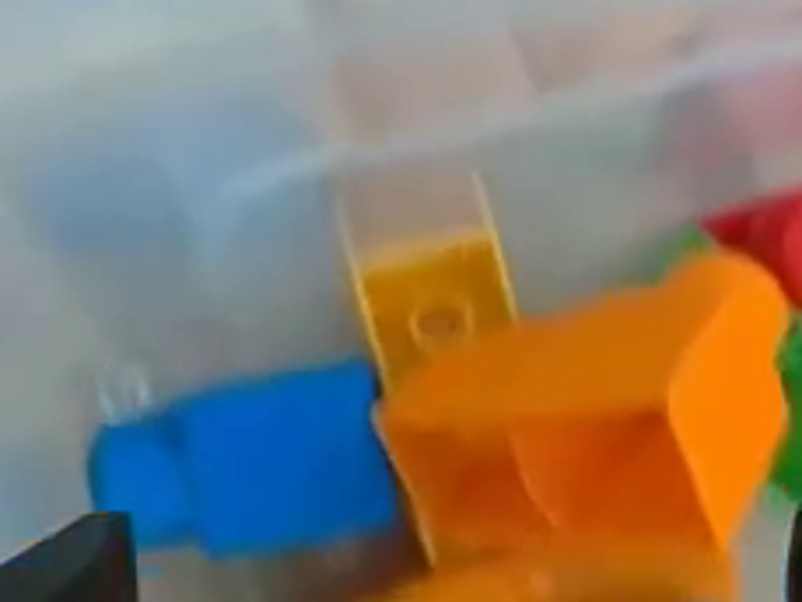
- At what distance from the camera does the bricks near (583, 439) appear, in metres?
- 0.198 metres
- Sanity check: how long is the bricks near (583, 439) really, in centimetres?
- 7.3 centimetres
